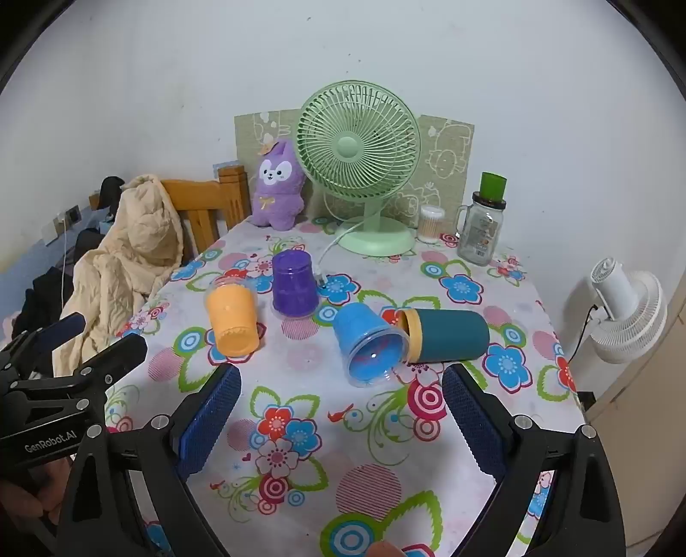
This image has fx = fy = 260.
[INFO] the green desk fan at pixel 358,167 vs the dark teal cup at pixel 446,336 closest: dark teal cup
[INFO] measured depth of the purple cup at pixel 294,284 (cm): 34
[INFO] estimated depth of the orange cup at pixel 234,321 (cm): 29
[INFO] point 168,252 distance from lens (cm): 73
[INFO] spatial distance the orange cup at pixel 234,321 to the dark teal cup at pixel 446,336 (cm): 24
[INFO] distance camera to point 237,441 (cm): 22
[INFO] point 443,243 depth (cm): 57
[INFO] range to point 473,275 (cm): 47
